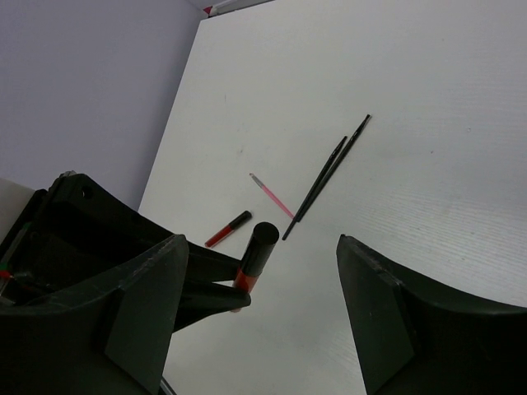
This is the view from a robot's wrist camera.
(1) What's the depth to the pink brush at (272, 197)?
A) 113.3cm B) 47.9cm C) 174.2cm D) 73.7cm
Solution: B) 47.9cm
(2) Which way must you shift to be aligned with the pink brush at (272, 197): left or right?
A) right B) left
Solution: A) right
